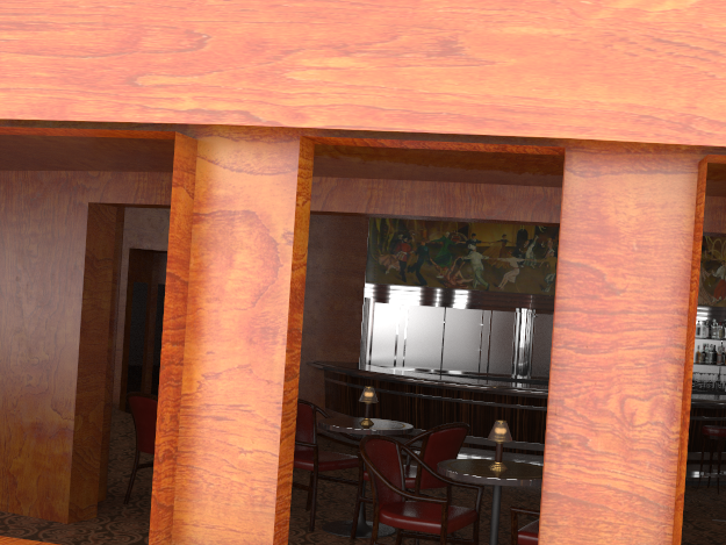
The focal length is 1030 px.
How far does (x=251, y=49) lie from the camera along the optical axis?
10.9 ft

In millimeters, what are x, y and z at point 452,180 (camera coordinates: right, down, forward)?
(503, -514, 5775)

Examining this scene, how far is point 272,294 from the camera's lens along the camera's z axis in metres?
3.49

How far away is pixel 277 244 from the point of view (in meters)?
3.49

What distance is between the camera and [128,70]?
135 inches

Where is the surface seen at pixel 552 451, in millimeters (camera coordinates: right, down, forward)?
(607, 573, 3252)

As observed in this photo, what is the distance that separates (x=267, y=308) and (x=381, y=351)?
1193 centimetres

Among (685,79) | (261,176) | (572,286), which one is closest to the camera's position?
(685,79)

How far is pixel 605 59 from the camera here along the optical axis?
306cm

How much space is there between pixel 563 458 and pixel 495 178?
2.54 m

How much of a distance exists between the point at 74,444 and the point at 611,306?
14.6 ft

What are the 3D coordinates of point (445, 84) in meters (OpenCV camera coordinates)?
(0.25, -0.57, 3.16)

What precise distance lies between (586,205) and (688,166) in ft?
1.12

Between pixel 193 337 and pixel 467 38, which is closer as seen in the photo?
pixel 467 38

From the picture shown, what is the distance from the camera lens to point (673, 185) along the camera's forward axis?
3219 millimetres

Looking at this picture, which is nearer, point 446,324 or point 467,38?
point 467,38

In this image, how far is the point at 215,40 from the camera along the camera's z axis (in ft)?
11.0

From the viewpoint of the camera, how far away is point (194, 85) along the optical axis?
132 inches

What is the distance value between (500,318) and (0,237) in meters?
9.41

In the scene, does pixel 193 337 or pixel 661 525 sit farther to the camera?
pixel 193 337

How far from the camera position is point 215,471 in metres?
3.51

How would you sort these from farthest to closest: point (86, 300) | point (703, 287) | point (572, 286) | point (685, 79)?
point (703, 287) → point (86, 300) → point (572, 286) → point (685, 79)

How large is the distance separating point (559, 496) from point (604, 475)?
160mm
